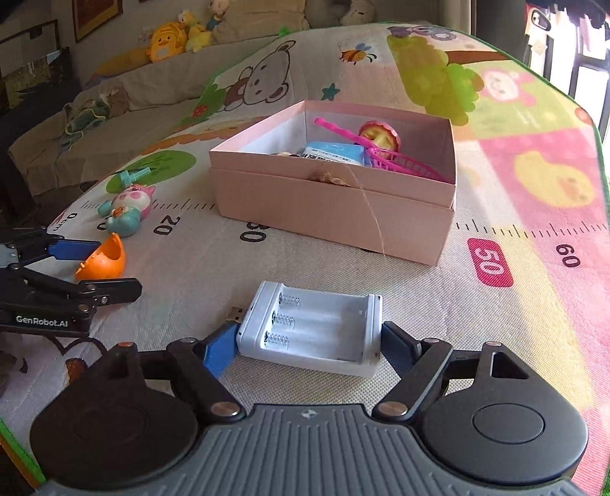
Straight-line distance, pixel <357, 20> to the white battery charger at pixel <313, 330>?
1.33 metres
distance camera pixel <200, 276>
0.21 metres
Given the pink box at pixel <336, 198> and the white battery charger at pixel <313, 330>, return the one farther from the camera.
the pink box
